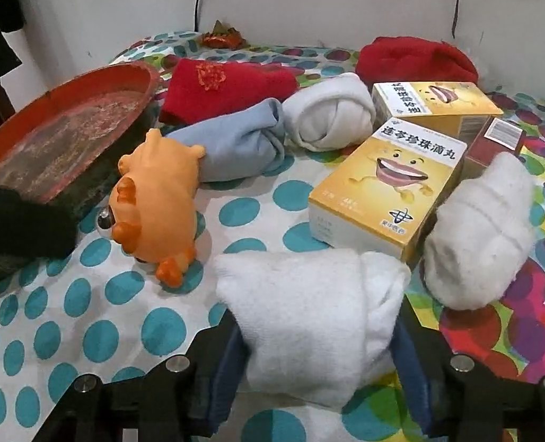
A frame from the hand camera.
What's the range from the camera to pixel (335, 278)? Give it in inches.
about 3.7 in
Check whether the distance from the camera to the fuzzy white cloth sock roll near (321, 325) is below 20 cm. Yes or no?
yes
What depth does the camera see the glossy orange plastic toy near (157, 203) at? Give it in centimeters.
about 14.0 cm
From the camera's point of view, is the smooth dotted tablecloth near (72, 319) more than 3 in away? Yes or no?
yes
